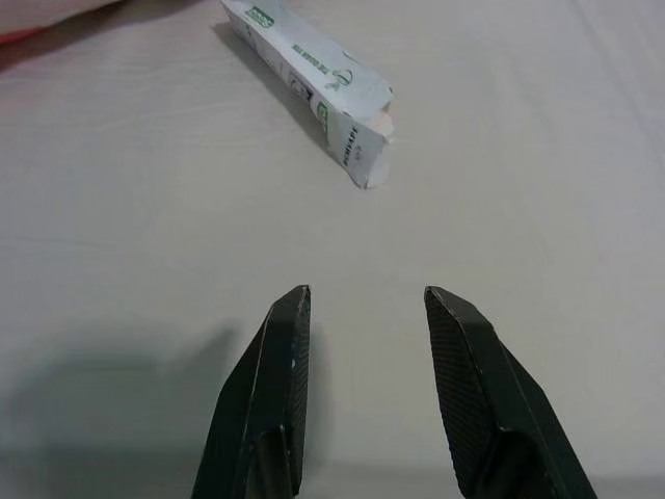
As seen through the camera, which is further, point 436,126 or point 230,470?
point 436,126

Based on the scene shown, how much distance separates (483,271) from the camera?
0.707ft

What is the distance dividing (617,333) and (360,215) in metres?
0.142

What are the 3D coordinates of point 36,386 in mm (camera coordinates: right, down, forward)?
(-122, 57, 172)

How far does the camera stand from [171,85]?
10.00 inches

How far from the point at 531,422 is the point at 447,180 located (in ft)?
0.631

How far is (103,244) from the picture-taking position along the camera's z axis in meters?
0.200

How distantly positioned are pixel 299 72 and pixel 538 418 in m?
0.213

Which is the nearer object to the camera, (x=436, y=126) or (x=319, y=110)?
(x=319, y=110)

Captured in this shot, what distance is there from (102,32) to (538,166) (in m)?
0.292

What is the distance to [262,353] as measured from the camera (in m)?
0.078

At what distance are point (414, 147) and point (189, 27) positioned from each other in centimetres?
17.3

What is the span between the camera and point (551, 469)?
0.061 metres

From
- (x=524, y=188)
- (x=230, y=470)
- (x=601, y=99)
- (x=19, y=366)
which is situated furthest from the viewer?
(x=601, y=99)

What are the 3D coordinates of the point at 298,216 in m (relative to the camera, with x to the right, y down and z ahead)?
(-0.018, -0.015, 0.219)

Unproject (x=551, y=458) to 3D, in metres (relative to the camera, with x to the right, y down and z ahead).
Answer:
(0.032, 0.031, 0.062)

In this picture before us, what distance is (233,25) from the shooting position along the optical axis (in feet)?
0.899

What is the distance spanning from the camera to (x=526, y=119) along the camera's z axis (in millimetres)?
285

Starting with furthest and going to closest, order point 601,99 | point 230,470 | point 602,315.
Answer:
point 601,99 → point 602,315 → point 230,470

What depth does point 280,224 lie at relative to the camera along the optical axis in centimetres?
21.5

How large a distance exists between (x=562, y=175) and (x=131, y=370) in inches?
10.37

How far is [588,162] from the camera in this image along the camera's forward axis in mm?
274

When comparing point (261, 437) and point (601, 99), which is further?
point (601, 99)
